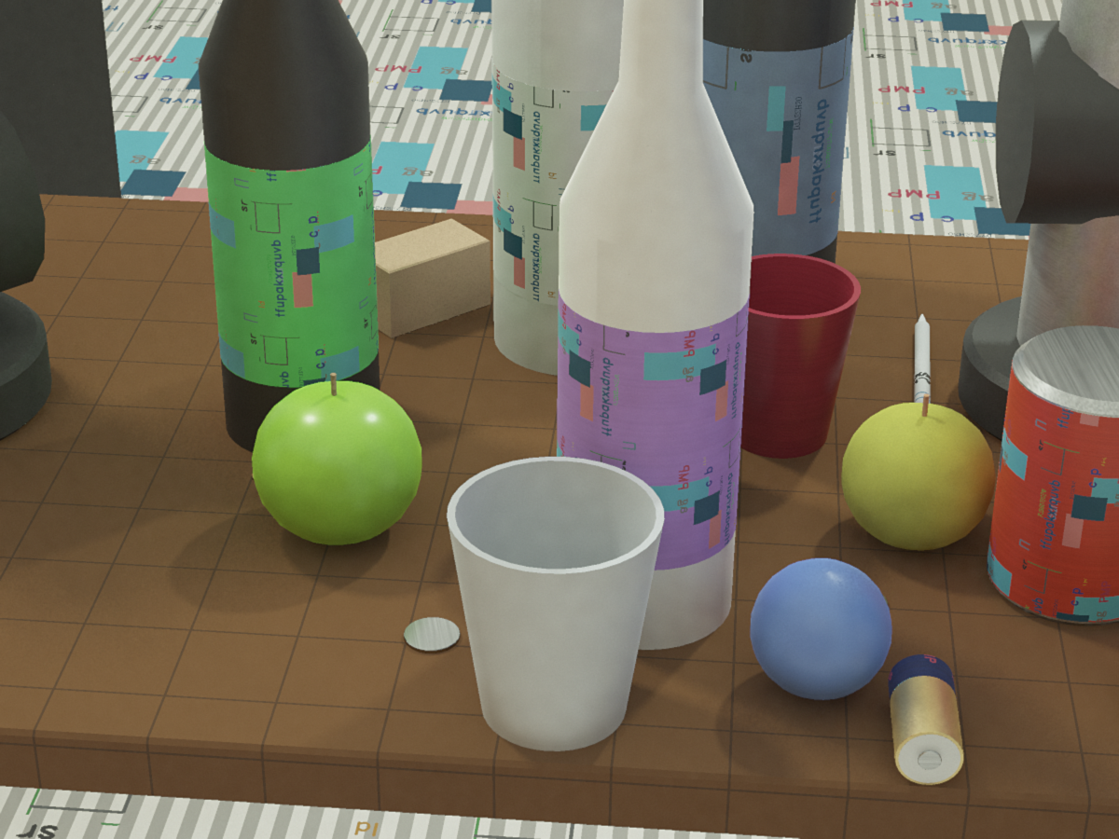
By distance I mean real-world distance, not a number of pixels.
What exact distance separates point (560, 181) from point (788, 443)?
0.17 meters

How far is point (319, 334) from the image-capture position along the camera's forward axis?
1.03 metres

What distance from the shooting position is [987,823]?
85.6cm

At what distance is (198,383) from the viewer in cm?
112.1

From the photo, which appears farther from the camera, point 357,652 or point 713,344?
point 357,652

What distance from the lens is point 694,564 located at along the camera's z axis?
0.91m

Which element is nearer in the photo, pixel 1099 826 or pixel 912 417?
pixel 1099 826

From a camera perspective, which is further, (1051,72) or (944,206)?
(944,206)

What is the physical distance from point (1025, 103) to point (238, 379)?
0.39 m

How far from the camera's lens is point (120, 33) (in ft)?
11.72

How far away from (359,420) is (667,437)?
0.507 feet

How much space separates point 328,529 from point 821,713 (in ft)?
0.75

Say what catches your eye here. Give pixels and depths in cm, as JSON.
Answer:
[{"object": "battery", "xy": [925, 720], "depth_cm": 84.6}]

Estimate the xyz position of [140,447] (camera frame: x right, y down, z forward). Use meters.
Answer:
(-0.202, 0.014, 1.066)

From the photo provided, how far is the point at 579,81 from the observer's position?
1.05m

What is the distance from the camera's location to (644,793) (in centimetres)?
86.4

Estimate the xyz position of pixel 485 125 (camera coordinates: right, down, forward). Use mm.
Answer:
(-109, -432, 3252)

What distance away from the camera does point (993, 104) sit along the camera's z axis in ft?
10.95
